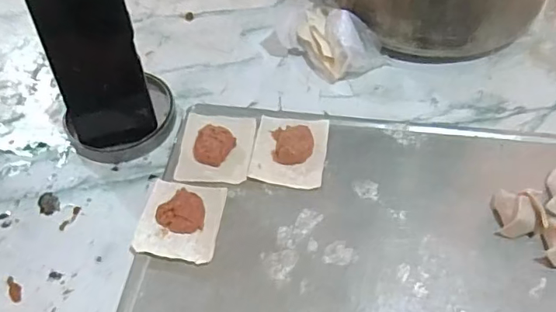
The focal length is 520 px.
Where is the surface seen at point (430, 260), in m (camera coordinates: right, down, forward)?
(0.132, 0.091, 0.447)

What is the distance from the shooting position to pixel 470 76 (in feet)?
1.92

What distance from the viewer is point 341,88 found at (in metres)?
0.58

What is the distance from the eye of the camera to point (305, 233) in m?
0.47

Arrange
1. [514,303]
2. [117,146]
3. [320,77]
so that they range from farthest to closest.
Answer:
[320,77], [117,146], [514,303]

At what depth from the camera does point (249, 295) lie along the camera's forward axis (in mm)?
438

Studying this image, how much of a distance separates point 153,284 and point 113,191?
0.11 meters

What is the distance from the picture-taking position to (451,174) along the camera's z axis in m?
0.50

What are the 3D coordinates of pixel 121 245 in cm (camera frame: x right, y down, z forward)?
(-14.1, 8.1, 46.4)

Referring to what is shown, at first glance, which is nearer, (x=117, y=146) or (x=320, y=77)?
(x=117, y=146)

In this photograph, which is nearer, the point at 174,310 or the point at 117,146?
the point at 174,310

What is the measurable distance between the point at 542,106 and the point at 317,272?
1.011ft

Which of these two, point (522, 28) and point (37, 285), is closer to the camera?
point (37, 285)

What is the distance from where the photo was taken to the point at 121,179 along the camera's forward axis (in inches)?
20.19

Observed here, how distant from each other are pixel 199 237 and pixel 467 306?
0.23m

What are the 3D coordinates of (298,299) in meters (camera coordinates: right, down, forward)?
(0.017, 0.121, 0.433)

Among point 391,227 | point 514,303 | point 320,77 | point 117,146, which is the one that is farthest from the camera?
point 320,77

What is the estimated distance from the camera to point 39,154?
1.779 ft

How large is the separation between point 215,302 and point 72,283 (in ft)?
0.42

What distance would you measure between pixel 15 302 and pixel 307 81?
1.196 ft

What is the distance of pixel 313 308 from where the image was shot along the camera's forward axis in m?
0.43

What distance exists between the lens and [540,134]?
0.53m
